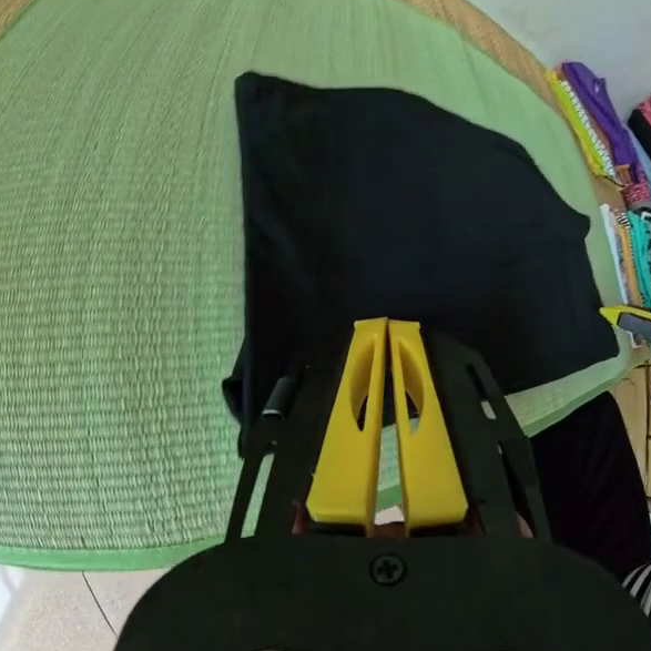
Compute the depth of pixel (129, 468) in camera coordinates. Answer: 6.5 inches
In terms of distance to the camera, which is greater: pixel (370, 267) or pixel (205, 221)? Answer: pixel (370, 267)
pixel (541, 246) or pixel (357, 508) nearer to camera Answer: pixel (357, 508)
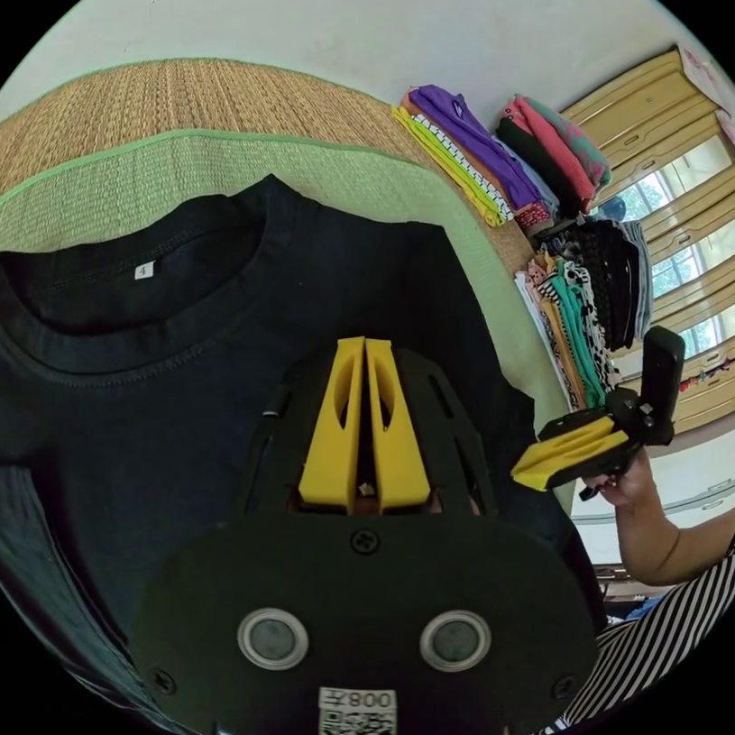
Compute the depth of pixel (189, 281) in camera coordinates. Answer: 5.1 inches
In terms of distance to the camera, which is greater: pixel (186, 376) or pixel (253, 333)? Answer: pixel (253, 333)
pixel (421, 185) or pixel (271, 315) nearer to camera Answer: pixel (271, 315)
